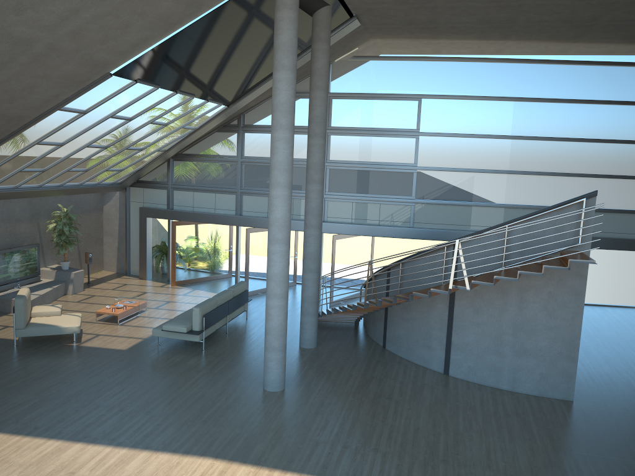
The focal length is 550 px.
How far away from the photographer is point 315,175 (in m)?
11.1

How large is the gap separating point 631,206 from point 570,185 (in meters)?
1.68

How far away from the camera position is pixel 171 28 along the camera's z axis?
8.80 metres

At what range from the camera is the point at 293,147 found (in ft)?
29.3

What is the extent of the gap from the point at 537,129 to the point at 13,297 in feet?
45.0

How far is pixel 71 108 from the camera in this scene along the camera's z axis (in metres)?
9.91

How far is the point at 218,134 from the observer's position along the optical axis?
16.0 m

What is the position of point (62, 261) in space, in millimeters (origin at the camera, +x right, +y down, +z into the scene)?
(-7110, 665, 15324)

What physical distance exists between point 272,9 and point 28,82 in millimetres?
4190

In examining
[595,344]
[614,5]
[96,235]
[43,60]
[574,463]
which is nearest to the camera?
[574,463]

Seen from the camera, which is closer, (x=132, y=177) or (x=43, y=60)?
(x=43, y=60)

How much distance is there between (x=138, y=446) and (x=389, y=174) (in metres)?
9.67

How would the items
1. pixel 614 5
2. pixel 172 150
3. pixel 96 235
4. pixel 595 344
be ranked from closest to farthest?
pixel 614 5 → pixel 595 344 → pixel 172 150 → pixel 96 235

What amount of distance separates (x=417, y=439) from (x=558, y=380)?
10.4ft

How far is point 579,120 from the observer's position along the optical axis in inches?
556

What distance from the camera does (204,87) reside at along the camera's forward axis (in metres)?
12.0

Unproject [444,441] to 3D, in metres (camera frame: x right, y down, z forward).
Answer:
(1.83, 2.93, 7.92)

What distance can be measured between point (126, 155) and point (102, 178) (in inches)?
60.9

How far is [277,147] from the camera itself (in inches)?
347

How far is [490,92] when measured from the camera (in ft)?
46.6

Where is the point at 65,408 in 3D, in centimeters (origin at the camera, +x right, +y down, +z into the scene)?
(-387, 261, 844)

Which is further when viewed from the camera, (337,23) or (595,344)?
(595,344)

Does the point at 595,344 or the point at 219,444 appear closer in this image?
the point at 219,444
